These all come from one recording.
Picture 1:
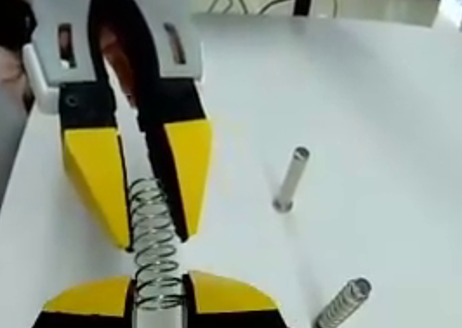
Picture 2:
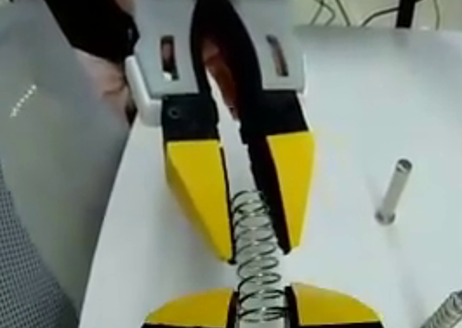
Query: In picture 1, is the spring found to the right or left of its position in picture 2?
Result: left
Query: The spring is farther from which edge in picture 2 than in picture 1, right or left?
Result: left
